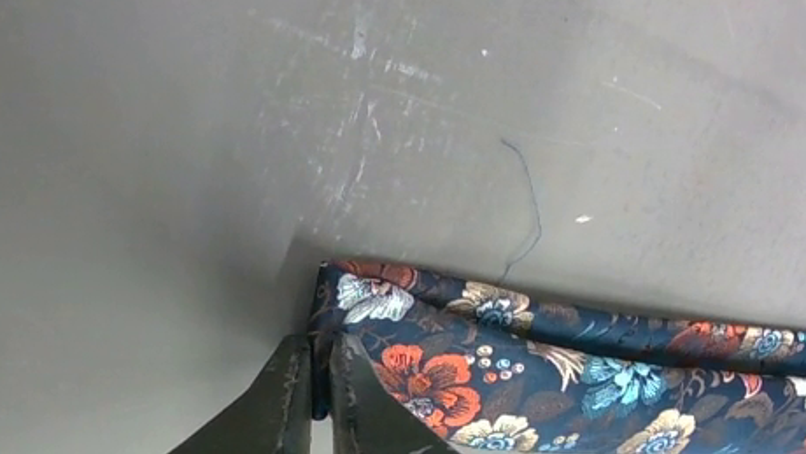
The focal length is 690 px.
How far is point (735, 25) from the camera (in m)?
0.16
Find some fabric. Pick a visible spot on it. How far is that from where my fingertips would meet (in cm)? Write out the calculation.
Where the fingertips would meet: at (320, 350), depth ~ 14.9 cm
Fabric: at (503, 370), depth ~ 15.9 cm
Ahead = object depth - fingertip depth = 15.9 - 14.9 = 1.0 cm
Right of the fingertips ~ 4.3 cm
Down from the fingertips ~ 0.6 cm
Total distance = sqrt(ahead**2 + right**2 + down**2) = sqrt(1.0**2 + 4.3**2 + 0.6**2) = 4.5 cm
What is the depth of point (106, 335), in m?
0.14
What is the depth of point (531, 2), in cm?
13.9
